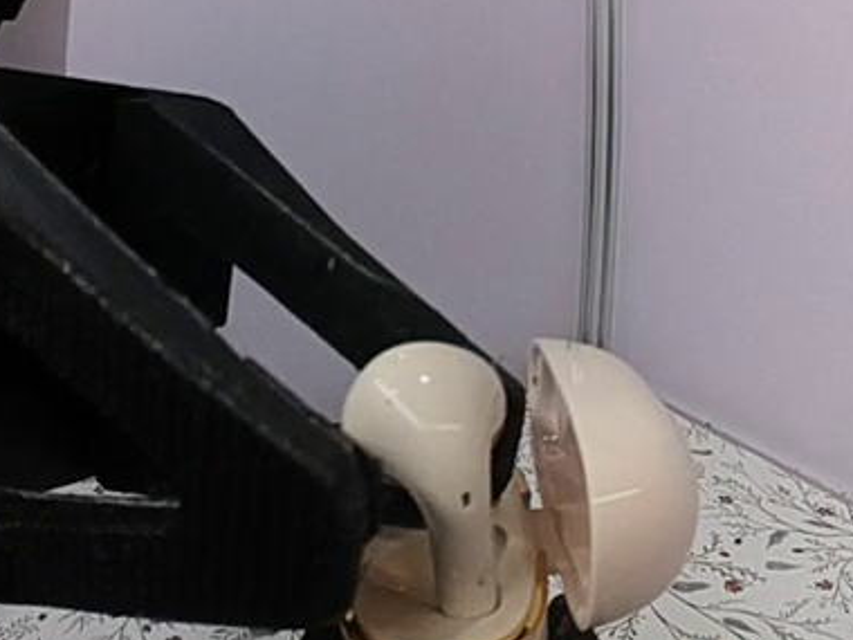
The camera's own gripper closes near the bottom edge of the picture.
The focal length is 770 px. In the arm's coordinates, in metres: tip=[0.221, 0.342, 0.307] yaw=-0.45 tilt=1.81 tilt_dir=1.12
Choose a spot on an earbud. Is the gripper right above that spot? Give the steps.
Earbud: at (423, 409)
Going straight down, the gripper lands at: (448, 628)
Error right in the image ≈ -0.002 m
Error up in the image ≈ -0.017 m (as if seen from straight overhead; perspective puts the point's pixel above the landing spot)
Image right, in the arm's axes = (cos(yaw), sin(yaw)) = (cos(-0.45), sin(-0.45)) = (0.900, -0.435)
Image up, in the arm's axes = (-sin(yaw), cos(yaw)) = (0.435, 0.900)
Move = error right × image right + error up × image up = -0.002 × (0.900, -0.435) + (-0.017) × (0.435, 0.900) = (-0.009, -0.014) m
New position = tip + move = (0.221, 0.342) + (-0.009, -0.014) = (0.212, 0.328) m
Length of the move = √((-0.009)² + (-0.014)²) = 0.017 m
Lined up (within 0.02 m)? 0.017 < 0.02, so yes
